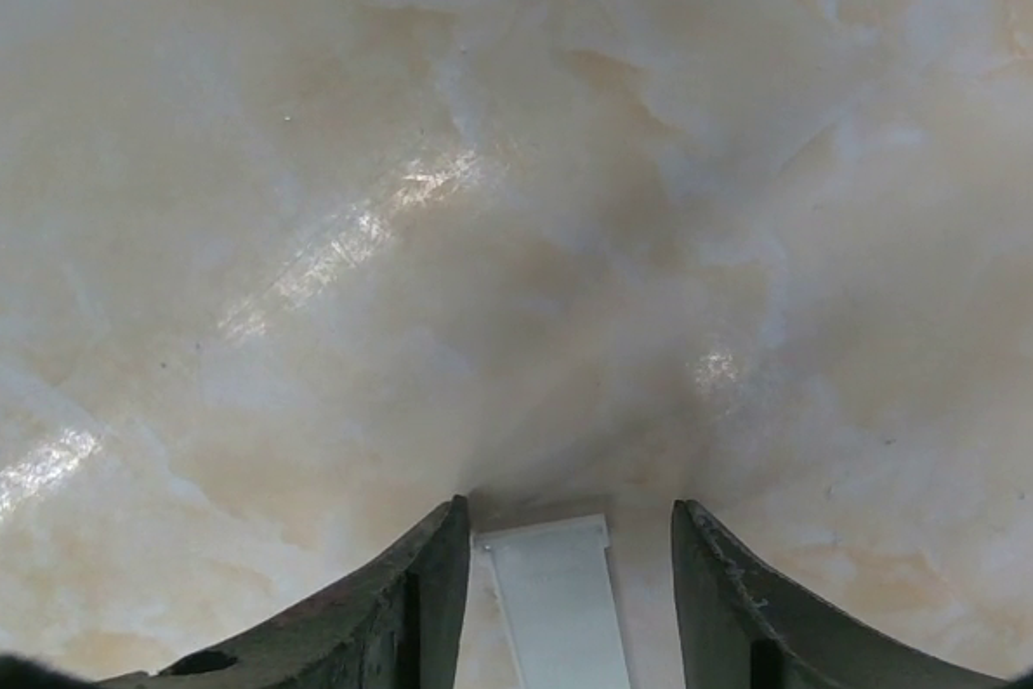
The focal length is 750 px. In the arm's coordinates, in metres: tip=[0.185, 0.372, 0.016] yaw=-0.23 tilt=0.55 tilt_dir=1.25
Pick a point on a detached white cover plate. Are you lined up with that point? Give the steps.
Detached white cover plate: pixel (549, 563)
Where the gripper would land: (568, 509)
Gap right in the image ≈ -0.004 m
Gap up in the image ≈ -0.012 m
Image right, in the arm's axes = (cos(yaw), sin(yaw)) = (cos(-0.23), sin(-0.23)) = (0.974, -0.228)
Image up, in the arm's axes = (-sin(yaw), cos(yaw)) = (0.228, 0.974)
Move = gap right × image right + gap up × image up = -0.004 × (0.974, -0.228) + (-0.012) × (0.228, 0.974) = (-0.007, -0.011) m
New position = tip + move = (0.185, 0.372) + (-0.007, -0.011) = (0.178, 0.361) m
Length of the move = √((-0.007)² + (-0.011)²) = 0.013 m
Lined up (within 0.02 m)? 0.013 < 0.02, so yes
